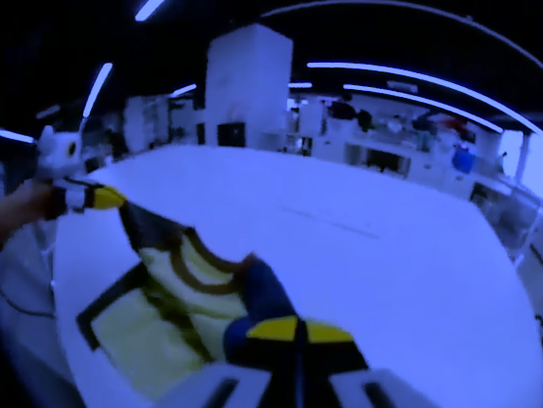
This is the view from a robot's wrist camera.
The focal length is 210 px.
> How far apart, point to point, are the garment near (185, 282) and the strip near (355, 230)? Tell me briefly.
About 36.4 cm, straight-line.
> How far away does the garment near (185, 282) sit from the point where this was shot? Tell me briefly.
Looks like 21.1 cm.
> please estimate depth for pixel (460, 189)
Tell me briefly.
Pixel (460, 189) sits about 153.1 cm away.
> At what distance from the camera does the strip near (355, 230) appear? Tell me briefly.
42.7 cm, roughly.
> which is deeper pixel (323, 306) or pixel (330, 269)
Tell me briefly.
Pixel (330, 269) is further away.
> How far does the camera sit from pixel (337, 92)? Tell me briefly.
Roughly 562.5 cm from the viewpoint.
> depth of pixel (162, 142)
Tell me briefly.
The camera is 546.4 cm from pixel (162, 142).
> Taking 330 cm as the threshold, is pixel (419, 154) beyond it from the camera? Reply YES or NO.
NO
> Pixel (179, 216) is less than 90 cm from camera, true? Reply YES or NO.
YES
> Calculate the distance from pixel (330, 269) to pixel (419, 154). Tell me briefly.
Close to 243.9 cm.
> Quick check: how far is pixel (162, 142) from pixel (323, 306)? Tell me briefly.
Roughly 657.8 cm in a straight line.
